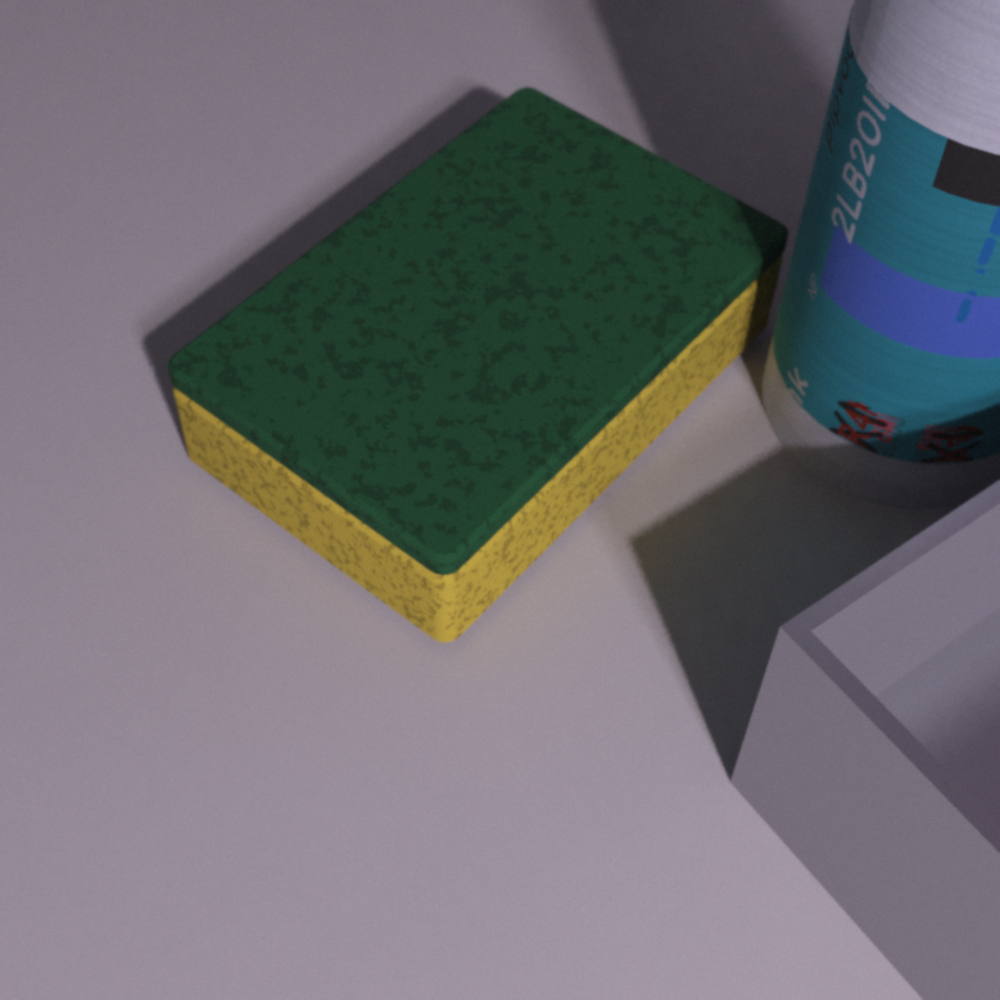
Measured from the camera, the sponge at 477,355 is 28.9 centimeters away.
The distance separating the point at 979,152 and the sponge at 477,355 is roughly 9.9 centimeters.
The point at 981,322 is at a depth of 26.2 centimeters.
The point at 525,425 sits 27.9 centimeters from the camera.
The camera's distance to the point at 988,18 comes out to 22.2 centimeters.
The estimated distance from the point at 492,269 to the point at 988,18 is 11.1 centimeters.
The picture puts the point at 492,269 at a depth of 30.3 centimeters.
